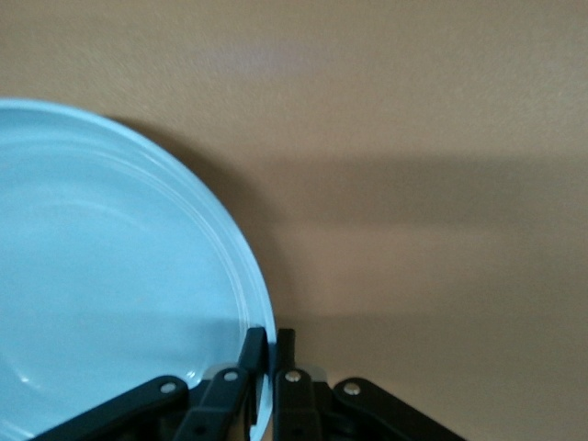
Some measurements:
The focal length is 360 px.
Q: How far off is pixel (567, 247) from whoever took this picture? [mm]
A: About 155 millimeters.
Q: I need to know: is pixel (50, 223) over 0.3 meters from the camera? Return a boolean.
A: False
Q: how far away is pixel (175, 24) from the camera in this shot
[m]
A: About 0.139 meters.
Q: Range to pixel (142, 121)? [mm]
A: About 149 millimeters.
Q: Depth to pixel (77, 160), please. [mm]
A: About 147 millimeters.
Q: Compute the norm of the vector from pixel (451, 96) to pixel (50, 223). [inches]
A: About 7.1 inches.
